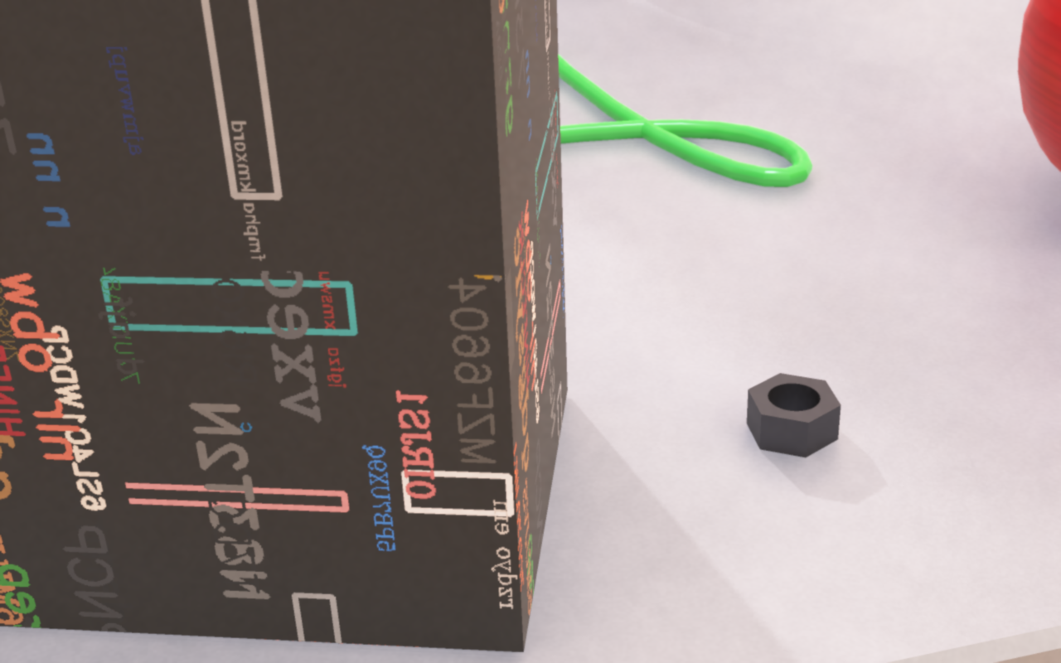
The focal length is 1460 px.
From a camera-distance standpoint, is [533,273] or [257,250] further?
[533,273]

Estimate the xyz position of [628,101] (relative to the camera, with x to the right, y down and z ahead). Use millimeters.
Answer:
(24, -57, 361)

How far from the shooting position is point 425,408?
172mm

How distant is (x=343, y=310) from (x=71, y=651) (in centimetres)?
6.6

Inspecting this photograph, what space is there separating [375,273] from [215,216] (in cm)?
1.9

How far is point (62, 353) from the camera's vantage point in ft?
0.572

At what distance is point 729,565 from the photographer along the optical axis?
0.205m

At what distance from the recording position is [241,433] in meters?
0.177

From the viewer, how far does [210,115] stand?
0.156 m

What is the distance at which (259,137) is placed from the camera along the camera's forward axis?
15.7 cm

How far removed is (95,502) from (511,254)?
6.4 cm

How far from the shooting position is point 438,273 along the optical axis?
163 mm

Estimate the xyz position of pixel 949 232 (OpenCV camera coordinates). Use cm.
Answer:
(8.4, -2.0, 29.2)

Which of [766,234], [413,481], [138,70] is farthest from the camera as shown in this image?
[766,234]

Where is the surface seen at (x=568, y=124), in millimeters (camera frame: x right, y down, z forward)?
(9, -49, 349)

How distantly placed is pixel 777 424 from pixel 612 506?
30 millimetres

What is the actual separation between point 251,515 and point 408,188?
2.02 inches

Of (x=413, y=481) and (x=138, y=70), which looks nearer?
(x=138, y=70)

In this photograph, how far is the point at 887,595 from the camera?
0.198 m

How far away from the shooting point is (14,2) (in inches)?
6.00

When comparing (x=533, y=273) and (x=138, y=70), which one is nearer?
(x=138, y=70)

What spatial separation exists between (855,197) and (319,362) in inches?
6.65

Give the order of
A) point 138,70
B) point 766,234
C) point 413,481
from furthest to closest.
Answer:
point 766,234, point 413,481, point 138,70
